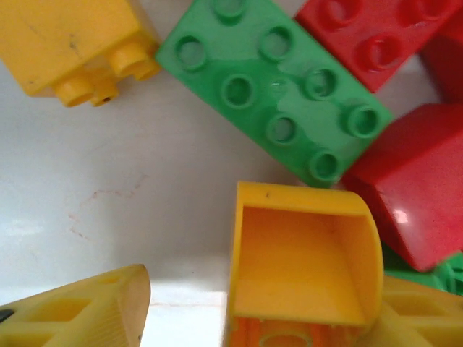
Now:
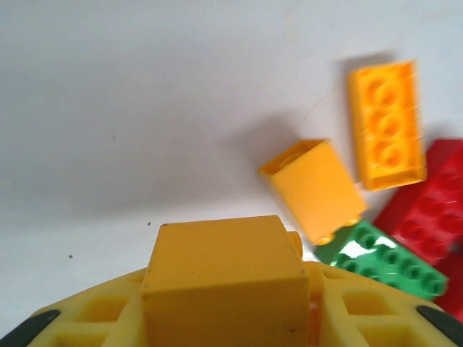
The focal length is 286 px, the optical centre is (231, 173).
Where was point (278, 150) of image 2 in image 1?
out of view
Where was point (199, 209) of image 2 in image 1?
out of view
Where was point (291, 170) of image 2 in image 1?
out of view
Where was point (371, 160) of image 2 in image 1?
out of view
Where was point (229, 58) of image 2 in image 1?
out of view
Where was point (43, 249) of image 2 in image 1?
out of view
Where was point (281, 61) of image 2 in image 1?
out of view
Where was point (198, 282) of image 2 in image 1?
moved
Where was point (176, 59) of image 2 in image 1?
out of view
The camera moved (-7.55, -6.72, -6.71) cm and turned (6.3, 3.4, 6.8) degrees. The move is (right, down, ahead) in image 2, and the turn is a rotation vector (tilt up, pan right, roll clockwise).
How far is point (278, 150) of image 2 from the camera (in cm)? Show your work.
Match in image 1: out of view, so can't triangulate
Depth by eye ≈ 15.4 cm
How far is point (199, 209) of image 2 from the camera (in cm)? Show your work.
Match in image 1: out of view, so can't triangulate
Depth by eye ≈ 15.3 cm
